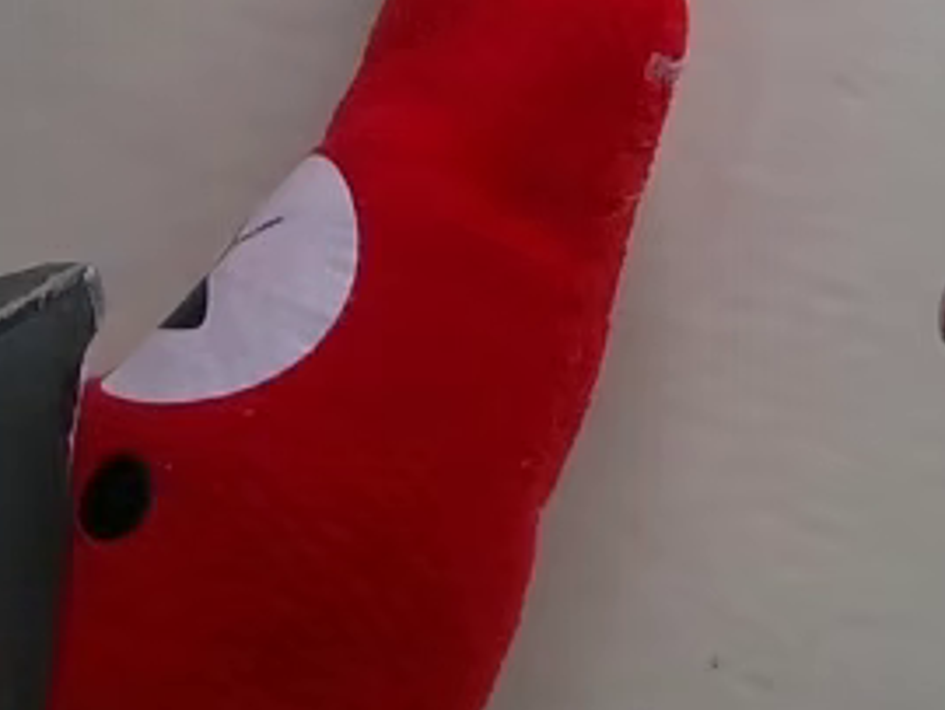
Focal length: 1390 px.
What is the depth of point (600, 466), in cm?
13.8
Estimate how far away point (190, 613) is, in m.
0.103
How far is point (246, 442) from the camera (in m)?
0.109
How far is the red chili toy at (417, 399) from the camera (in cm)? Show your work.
True size ≈ 3.6 cm
Opposite edges: (171, 320), (568, 448)
Size in pixels = √((568 − 171)² + (448 − 320)²) = 417 px
Distance = focal length × true size ÷ size in pixels = 1390 × 3.6 ÷ 417 = 12.0 cm
